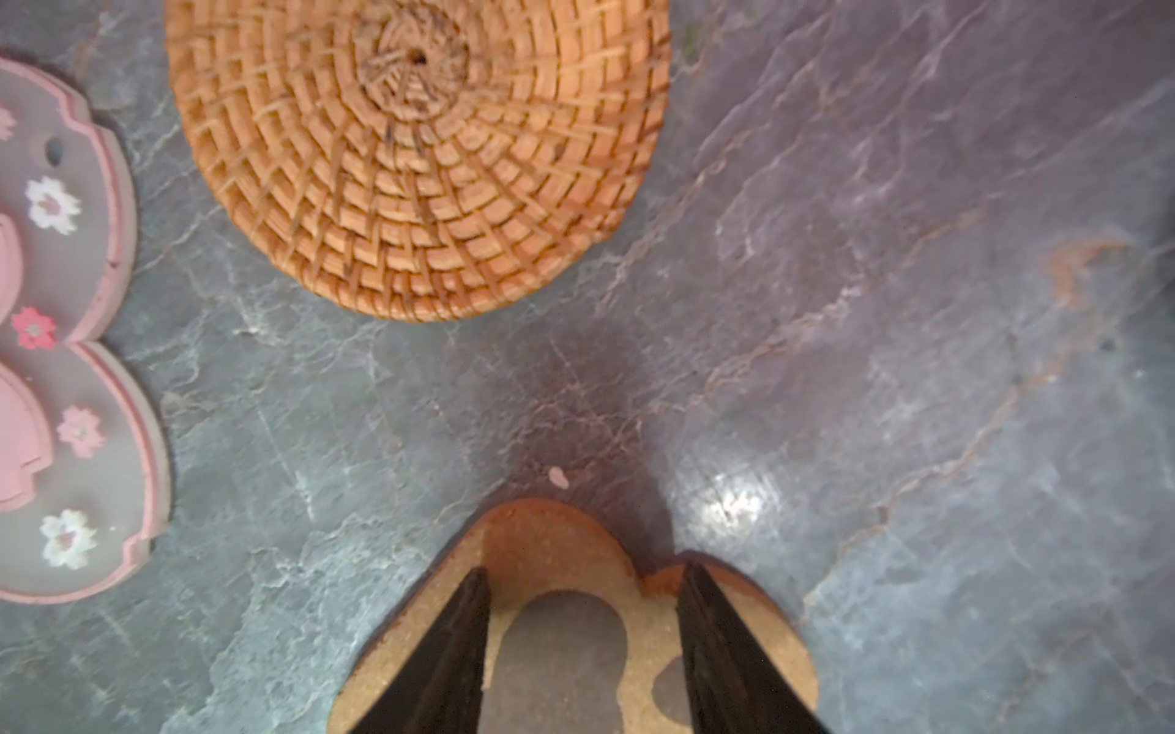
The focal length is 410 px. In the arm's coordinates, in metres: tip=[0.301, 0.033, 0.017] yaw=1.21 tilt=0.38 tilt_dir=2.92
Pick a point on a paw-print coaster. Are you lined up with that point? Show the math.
Paw-print coaster: at (552, 539)
Spot straight below the gripper: (575, 585)
Error right in the picture ~ -0.005 m
Error up in the picture ~ 0.010 m
Picture right, in the arm's axes = (cos(yaw), sin(yaw)) = (cos(1.21), sin(1.21)) = (0.353, 0.936)
Picture up, in the arm's axes = (-sin(yaw), cos(yaw)) = (-0.936, 0.353)
Move = error right * picture right + error up * picture up = -0.005 * (0.353, 0.936) + 0.010 * (-0.936, 0.353) = (-0.011, -0.001) m
New position = tip + move = (0.301, 0.033) + (-0.011, -0.001) = (0.290, 0.032) m
Length of the move = sqrt((-0.011)**2 + (-0.001)**2) = 0.011 m
Lined up (within 0.02 m)? 0.011 < 0.02, so yes
